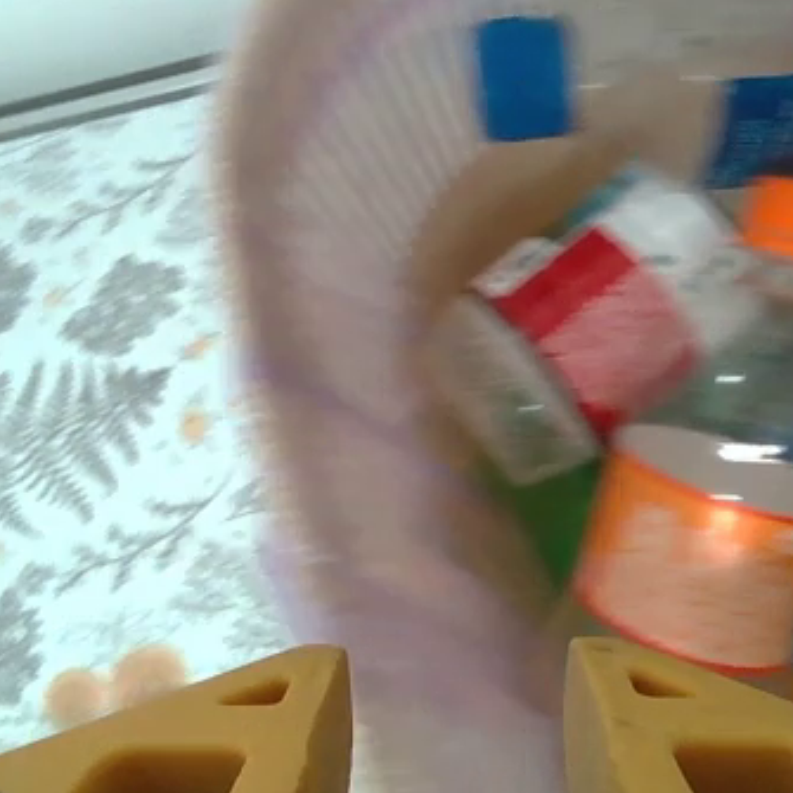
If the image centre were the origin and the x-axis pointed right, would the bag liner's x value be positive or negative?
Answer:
Negative
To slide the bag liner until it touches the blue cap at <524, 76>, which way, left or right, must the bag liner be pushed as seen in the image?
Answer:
Right
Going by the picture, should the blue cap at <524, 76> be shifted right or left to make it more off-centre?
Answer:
Right
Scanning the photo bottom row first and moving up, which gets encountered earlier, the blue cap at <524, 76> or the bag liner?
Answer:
The bag liner
